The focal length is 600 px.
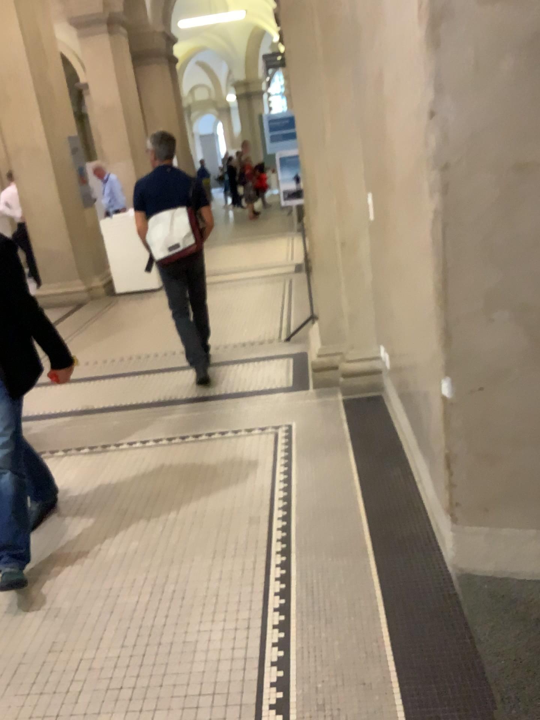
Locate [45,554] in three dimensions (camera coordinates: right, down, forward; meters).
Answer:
(-0.98, 0.85, 2.62)

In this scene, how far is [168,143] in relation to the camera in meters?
4.25

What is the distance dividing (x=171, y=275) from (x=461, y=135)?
293 centimetres

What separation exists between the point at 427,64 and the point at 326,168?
198 centimetres

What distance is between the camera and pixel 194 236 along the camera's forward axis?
4340 millimetres

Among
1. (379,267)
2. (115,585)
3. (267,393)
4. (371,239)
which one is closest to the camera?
(115,585)

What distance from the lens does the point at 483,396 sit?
1945mm

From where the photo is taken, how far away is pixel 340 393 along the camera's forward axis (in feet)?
12.8

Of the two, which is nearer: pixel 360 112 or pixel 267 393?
pixel 360 112

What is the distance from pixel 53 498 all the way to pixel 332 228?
224 centimetres

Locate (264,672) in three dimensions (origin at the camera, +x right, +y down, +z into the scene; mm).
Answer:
(-21, 976, 1872)

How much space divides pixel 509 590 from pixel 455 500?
0.34 m

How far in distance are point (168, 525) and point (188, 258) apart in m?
2.28

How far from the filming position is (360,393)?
12.7ft

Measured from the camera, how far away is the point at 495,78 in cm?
163

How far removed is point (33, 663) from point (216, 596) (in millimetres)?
651

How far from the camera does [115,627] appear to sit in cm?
215

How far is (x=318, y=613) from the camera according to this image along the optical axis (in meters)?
2.08

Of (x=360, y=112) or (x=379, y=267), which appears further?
(x=379, y=267)

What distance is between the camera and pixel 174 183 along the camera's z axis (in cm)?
417

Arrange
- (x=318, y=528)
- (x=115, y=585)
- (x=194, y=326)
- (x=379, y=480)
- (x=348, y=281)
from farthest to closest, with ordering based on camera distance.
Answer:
1. (x=194, y=326)
2. (x=348, y=281)
3. (x=379, y=480)
4. (x=318, y=528)
5. (x=115, y=585)

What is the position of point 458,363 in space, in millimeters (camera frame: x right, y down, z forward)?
(601, 16, 1934)

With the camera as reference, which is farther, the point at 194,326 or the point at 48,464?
the point at 194,326
